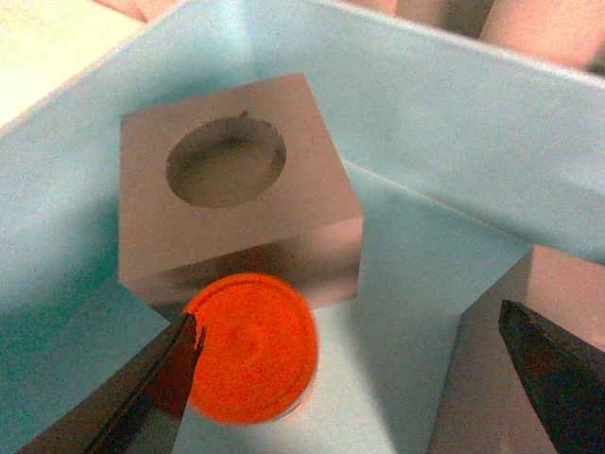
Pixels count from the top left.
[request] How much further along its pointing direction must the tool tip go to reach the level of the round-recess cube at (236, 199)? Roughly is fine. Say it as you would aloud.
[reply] seven centimetres
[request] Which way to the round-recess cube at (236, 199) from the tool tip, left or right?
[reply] left
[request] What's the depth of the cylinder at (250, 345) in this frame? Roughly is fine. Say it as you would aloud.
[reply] twelve centimetres
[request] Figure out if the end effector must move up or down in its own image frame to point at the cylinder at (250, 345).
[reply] down
